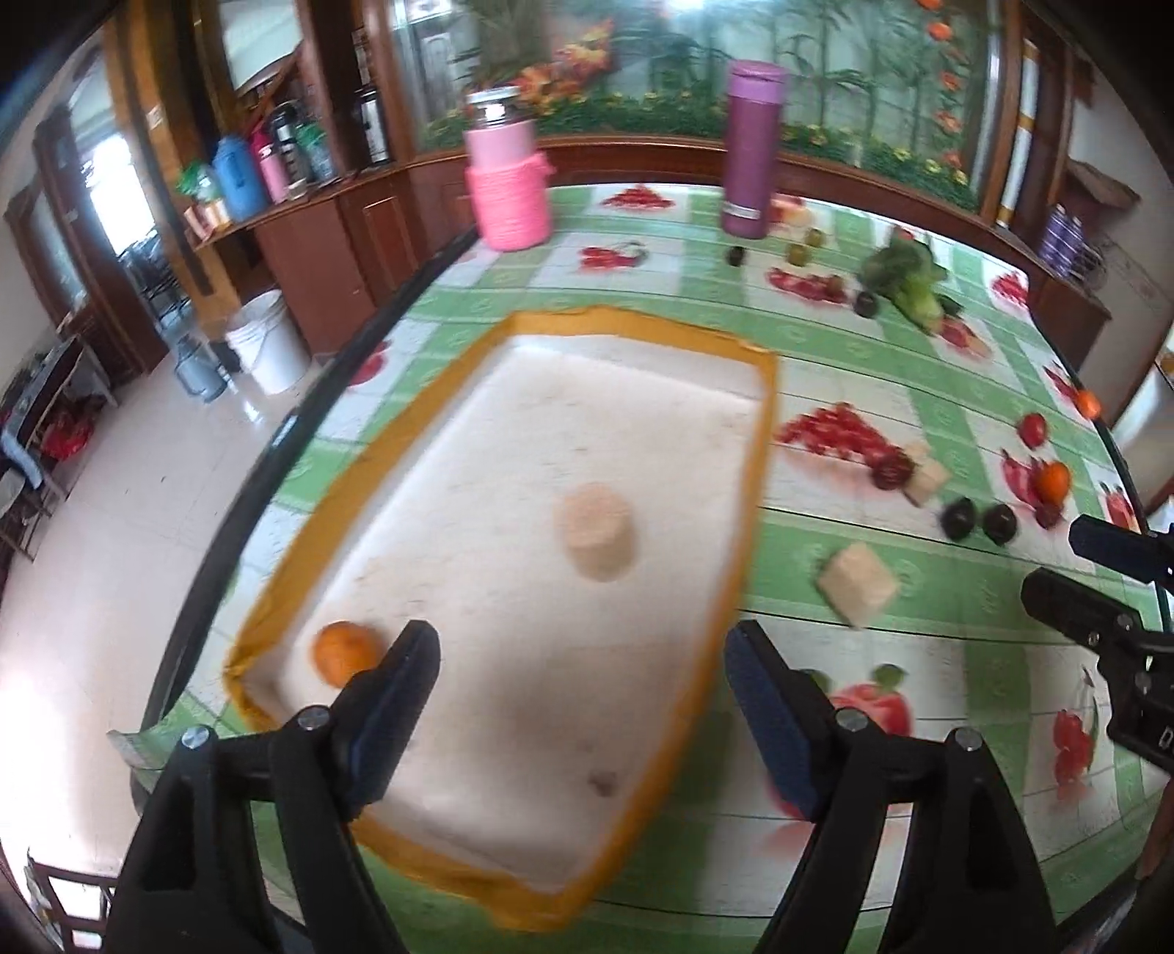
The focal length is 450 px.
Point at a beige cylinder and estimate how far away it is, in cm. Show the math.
Location: (596, 533)
Endpoints: (581, 485), (616, 578)
Span in pixels = √((616 − 581)² + (578 − 485)²) = 99 px
Actual span ≈ 4.5 cm
Depth = focal length × actual span / span in pixels = 450 × 4.5 / 99 = 20.5 cm
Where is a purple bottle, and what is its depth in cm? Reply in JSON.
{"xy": [753, 151], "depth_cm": 33.8}
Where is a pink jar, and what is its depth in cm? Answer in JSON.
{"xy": [507, 177], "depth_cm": 34.9}
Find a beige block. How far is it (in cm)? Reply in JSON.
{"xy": [859, 584], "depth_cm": 17.0}
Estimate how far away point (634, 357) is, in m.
0.283
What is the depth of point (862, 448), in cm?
24.4
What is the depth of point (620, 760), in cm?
16.0
